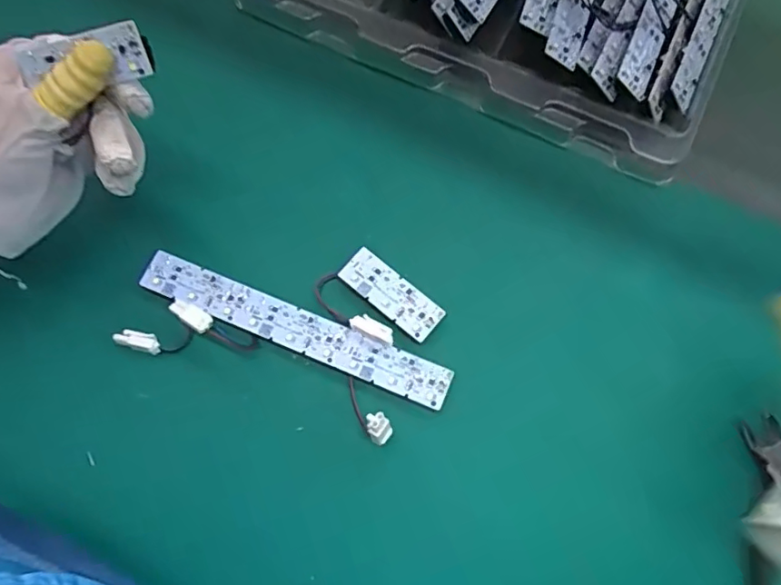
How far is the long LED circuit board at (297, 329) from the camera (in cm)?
34.2
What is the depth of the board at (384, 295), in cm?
34.6
